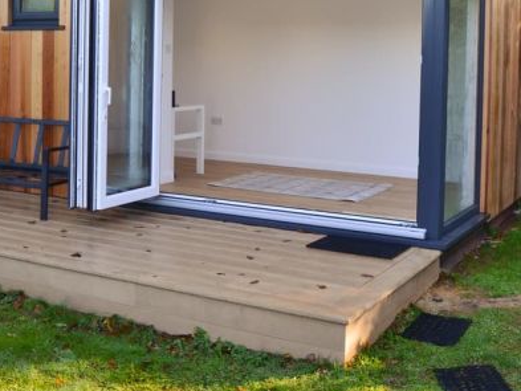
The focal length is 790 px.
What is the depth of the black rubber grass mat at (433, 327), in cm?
402.0
